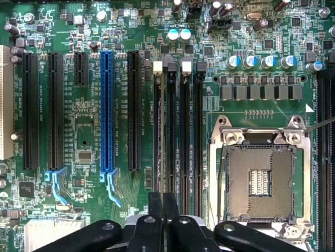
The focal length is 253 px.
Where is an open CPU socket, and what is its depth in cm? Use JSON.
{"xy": [260, 182], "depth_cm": 19.2}
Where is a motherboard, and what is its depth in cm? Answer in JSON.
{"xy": [90, 44], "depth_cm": 19.8}
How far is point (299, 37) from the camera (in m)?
0.192
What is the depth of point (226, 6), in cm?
18.3
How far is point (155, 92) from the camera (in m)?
0.196
